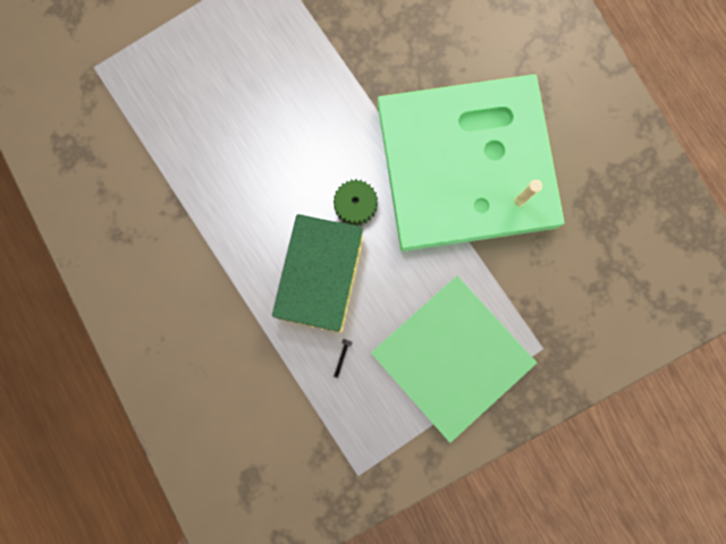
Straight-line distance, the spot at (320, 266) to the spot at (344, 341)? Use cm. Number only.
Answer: 7.3
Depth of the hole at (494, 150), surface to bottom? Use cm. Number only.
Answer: 0.9
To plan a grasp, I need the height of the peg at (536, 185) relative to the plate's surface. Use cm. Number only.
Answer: 5.5
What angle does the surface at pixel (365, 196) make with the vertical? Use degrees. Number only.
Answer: 90
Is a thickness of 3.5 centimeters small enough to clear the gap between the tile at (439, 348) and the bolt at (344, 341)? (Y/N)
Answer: N.
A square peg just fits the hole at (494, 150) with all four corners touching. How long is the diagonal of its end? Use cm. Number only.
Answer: 1.9
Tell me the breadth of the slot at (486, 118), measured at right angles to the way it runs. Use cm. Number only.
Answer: 1.9
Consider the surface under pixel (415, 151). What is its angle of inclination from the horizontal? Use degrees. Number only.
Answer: 0
